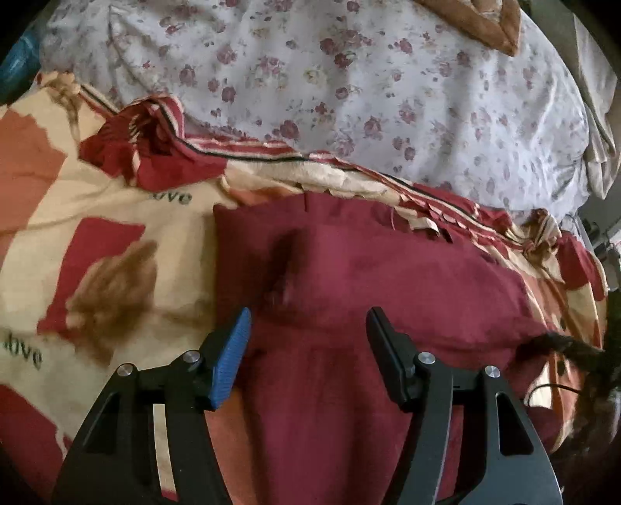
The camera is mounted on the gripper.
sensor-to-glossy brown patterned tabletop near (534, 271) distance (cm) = can't see any glossy brown patterned tabletop
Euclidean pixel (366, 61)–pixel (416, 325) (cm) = 32
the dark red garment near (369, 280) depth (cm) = 17
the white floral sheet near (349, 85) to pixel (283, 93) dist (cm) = 8
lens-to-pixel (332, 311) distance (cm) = 15
